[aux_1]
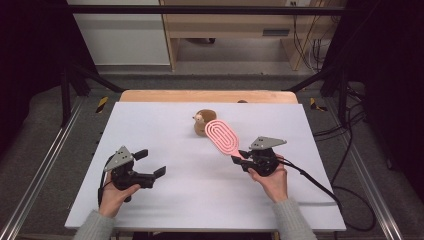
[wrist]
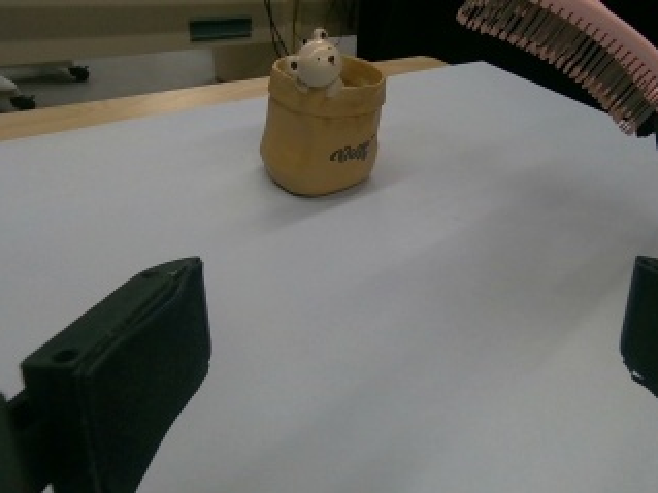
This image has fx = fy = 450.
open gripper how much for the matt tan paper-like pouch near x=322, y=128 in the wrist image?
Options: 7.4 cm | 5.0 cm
7.4 cm
